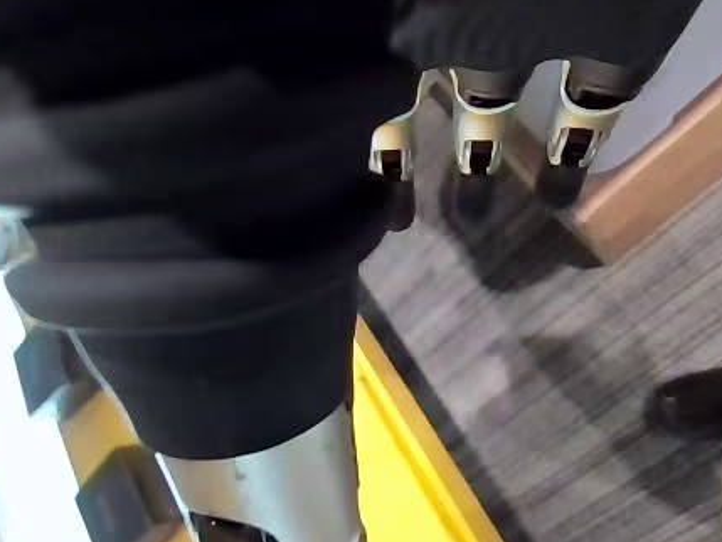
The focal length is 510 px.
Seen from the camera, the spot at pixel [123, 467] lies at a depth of 56 centimeters.
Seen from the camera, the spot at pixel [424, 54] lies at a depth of 7 centimeters.
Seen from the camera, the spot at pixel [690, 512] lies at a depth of 48 centimeters.
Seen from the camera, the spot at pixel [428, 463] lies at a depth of 44 centimeters.
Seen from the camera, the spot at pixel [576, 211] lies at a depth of 43 centimeters.
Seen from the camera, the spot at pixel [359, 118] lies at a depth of 6 centimeters.
